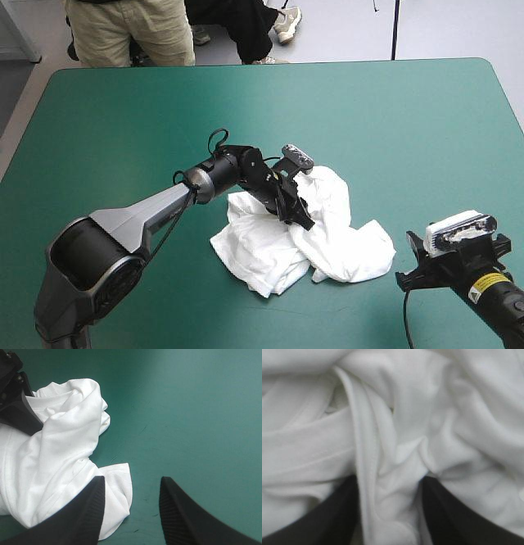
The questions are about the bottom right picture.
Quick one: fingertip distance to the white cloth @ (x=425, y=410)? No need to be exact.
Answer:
5 centimeters
